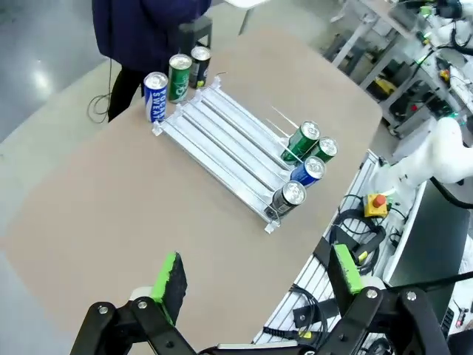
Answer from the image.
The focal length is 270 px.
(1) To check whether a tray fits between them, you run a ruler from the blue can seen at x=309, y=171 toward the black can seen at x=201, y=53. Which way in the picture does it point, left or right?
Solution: Left.
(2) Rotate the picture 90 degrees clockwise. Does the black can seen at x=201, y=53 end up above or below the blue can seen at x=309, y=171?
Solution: Above.
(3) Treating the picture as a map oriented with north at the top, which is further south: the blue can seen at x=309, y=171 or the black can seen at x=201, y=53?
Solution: The blue can.
